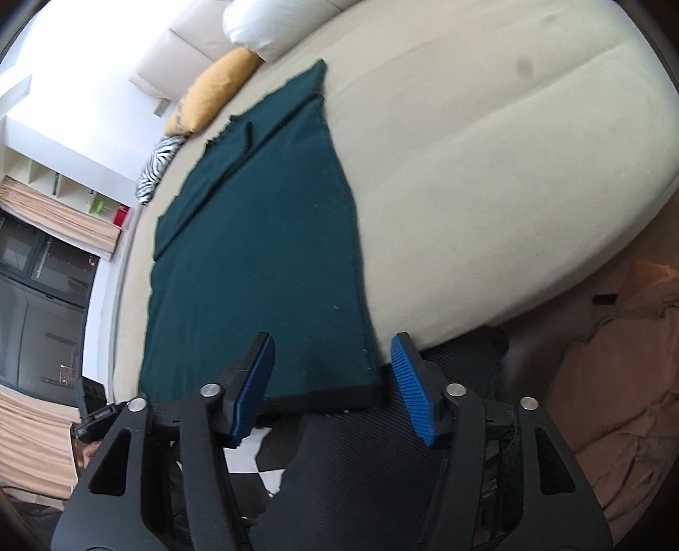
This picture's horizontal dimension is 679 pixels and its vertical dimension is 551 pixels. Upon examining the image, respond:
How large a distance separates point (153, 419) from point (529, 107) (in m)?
0.274

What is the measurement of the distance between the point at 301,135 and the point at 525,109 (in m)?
0.232

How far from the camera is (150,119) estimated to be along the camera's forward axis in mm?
1627

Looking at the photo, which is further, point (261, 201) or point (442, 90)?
point (261, 201)

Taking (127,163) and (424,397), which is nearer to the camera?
(424,397)

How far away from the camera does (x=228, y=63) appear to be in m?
0.633

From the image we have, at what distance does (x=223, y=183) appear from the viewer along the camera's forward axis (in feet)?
1.197

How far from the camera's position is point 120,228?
2.156 meters

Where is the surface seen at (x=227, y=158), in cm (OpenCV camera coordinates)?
(-18.3, -19.8, 39.2)

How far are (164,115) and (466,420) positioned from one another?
2696 millimetres

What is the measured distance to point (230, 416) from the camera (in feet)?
0.219

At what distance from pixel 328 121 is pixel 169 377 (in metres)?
0.369

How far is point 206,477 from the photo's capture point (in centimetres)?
4.1

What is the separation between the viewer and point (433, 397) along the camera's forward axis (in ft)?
0.236

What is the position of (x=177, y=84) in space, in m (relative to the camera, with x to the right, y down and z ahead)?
(-1.228, -1.482, 1.371)

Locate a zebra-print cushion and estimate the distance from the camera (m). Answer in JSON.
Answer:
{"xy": [155, 169], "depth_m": 0.881}

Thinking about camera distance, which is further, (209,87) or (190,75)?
(190,75)

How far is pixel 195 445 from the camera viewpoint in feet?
0.165
